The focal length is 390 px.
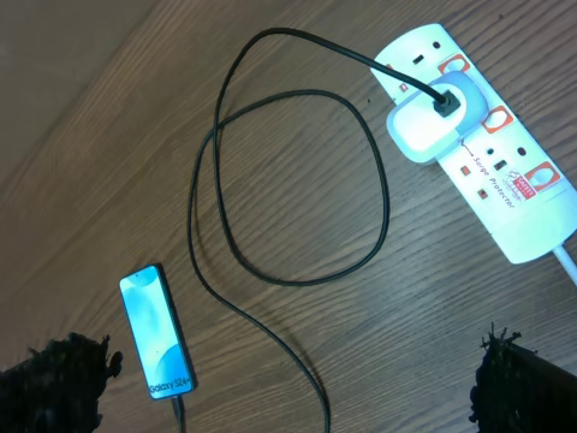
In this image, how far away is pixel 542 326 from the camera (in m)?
0.303

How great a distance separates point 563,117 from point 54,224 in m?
0.637

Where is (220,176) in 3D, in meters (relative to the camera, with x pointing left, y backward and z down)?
(0.077, -0.444, -0.046)

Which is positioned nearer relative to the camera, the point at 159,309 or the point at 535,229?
the point at 535,229

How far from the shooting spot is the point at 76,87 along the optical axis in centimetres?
54.5

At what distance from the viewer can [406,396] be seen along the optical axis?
13.87 inches

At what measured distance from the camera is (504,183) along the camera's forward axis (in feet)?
0.956

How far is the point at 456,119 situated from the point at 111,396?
0.544 m

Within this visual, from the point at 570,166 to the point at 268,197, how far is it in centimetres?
26.8

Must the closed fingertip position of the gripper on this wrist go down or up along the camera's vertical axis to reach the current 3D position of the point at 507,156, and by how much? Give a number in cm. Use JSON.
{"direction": "up", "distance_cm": 8.0}

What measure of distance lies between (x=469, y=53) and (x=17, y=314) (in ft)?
2.391

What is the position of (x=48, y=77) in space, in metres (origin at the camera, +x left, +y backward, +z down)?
(0.313, -0.511, -0.182)

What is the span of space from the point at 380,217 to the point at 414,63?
0.136m

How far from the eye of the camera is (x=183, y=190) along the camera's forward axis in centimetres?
47.0

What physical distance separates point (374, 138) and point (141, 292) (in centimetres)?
33.9

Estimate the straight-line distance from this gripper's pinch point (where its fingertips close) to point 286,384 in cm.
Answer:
34.5

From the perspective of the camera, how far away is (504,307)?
31.5cm

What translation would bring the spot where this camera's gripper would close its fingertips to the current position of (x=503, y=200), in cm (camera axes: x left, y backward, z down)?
(-16.1, -19.7, -4.7)

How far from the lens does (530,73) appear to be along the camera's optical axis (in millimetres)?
305

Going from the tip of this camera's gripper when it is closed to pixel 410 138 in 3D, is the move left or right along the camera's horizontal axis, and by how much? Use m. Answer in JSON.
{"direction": "right", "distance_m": 0.091}

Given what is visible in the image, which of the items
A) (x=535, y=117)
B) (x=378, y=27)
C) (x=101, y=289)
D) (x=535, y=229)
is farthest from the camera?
(x=101, y=289)

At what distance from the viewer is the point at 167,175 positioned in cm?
48.0

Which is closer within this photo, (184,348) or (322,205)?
(322,205)

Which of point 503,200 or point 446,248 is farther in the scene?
point 446,248

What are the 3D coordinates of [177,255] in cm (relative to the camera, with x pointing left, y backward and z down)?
(13.4, -47.5, 4.7)

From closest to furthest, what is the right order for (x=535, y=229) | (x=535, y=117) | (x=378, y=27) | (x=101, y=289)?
1. (x=535, y=229)
2. (x=535, y=117)
3. (x=378, y=27)
4. (x=101, y=289)

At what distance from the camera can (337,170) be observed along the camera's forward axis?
381 millimetres
